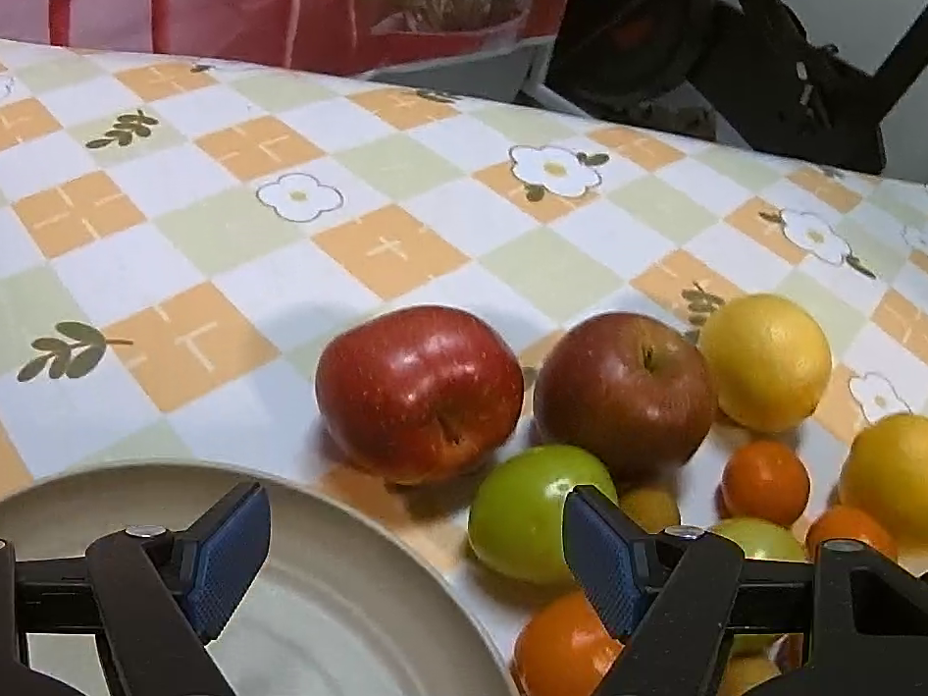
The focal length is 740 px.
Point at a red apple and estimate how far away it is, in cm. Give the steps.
Location: (419, 395)
Edge pixels: (331, 435), (510, 351)
Span in pixels = √((510 - 331)² + (435 - 351)²) = 198 px
Actual span ≈ 6.5 cm
Distance = focal length × actual span / span in pixels = 740 × 6.5 / 198 = 24.3 cm
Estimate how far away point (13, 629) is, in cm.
7.2
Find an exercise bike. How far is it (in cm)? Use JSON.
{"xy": [648, 26], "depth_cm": 125.8}
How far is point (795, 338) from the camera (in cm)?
27.3
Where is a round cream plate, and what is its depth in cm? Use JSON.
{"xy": [342, 615], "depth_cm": 21.3}
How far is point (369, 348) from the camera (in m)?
0.232
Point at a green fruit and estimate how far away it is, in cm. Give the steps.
Location: (517, 505)
Edge pixels: (501, 572), (574, 447)
Span in pixels = √((574 - 501)² + (572 - 447)²) = 145 px
Actual span ≈ 4.6 cm
Distance = focal length × actual span / span in pixels = 740 × 4.6 / 145 = 23.5 cm
